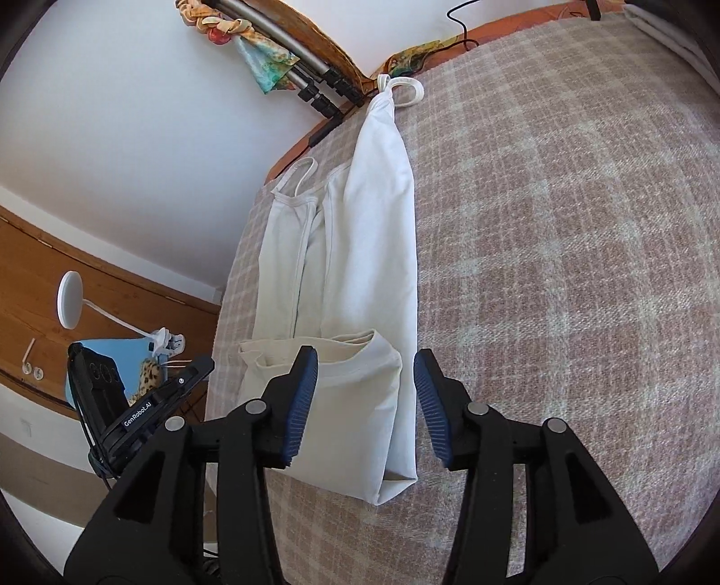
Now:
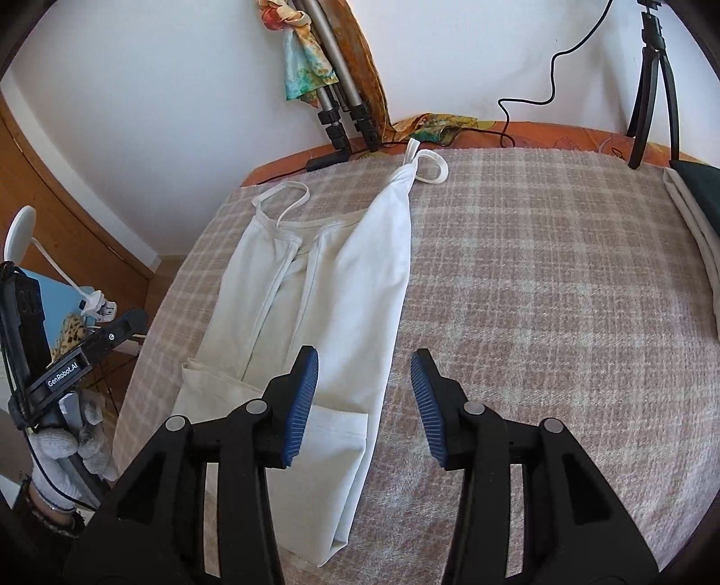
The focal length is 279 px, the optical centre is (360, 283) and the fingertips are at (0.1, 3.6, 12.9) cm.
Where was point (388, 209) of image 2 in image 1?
[375, 134]
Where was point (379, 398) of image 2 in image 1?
[411, 300]
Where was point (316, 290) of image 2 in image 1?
[336, 230]
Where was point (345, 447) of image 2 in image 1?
[377, 369]
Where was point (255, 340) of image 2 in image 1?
[297, 298]
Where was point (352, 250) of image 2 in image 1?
[355, 182]
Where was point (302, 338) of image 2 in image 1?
[333, 277]
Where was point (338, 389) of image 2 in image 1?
[372, 306]
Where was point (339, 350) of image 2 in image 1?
[365, 270]
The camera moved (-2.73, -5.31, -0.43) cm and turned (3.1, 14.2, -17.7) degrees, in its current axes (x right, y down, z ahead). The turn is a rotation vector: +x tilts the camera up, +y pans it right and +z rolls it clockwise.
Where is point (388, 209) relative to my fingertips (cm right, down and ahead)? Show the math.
Match in image 1: (375, 134)
Lens distortion: too large to triangulate
Depth: about 22.6 cm
Right of the camera: about 2.3 cm
Down from the camera: about -6.2 cm
From the fingertips = (right, down, depth) - fingertips = (2.3, -6.2, 22.6) - (0.1, 3.6, 12.9) = (2.2, -9.8, 9.7) cm
If I closed now, would that point be between the fingertips? no
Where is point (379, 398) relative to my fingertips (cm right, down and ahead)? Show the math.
Match in image 1: (411, 300)
Lens distortion: too large to triangulate
Depth: about 16.8 cm
Right of the camera: about 1.2 cm
Down from the camera: about 7.4 cm
From the fingertips = (right, down, depth) - fingertips = (1.2, 7.4, 16.8) - (0.1, 3.6, 12.9) = (1.1, 3.8, 3.9) cm
If I closed now, would that point be between the fingertips? no
